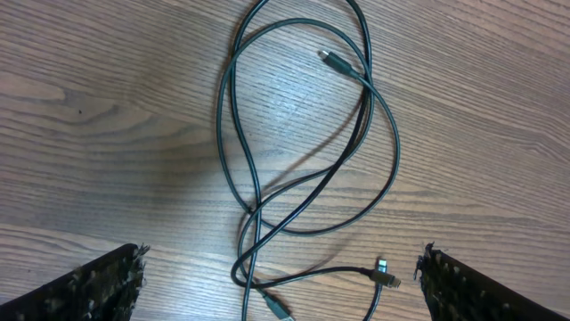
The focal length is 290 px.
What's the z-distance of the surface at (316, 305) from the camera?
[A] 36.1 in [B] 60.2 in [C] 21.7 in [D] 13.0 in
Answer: D
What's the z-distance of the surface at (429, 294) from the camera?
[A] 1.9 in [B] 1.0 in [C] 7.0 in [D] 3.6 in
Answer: D
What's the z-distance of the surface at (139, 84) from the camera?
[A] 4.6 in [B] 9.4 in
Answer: B
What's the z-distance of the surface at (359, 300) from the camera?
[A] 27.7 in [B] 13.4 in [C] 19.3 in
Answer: B
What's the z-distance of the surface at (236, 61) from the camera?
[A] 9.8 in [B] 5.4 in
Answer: A
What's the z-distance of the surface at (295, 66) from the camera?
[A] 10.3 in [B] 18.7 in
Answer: A
